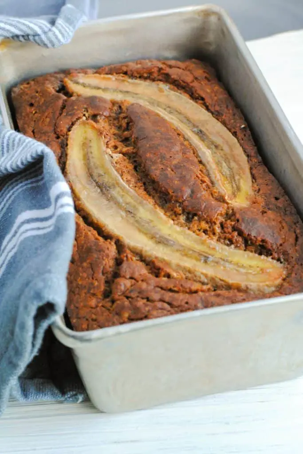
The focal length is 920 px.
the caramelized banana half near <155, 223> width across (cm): 2.6
